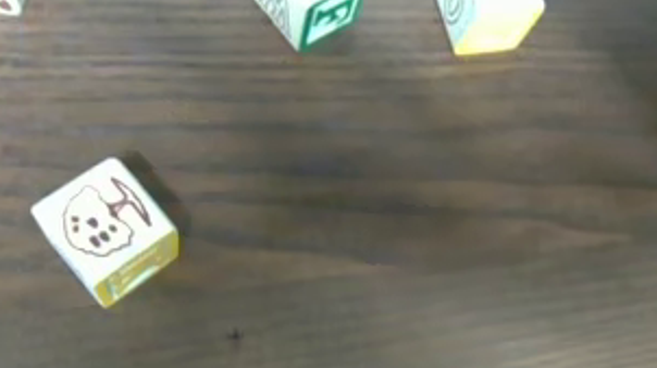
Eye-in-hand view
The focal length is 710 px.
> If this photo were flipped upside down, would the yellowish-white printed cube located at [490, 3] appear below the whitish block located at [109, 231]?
Yes
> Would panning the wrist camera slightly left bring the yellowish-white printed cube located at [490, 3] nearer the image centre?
No
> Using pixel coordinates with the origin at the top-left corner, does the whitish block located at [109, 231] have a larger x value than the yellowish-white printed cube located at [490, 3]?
No
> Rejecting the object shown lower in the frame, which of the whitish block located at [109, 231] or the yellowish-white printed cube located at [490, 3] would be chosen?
The yellowish-white printed cube
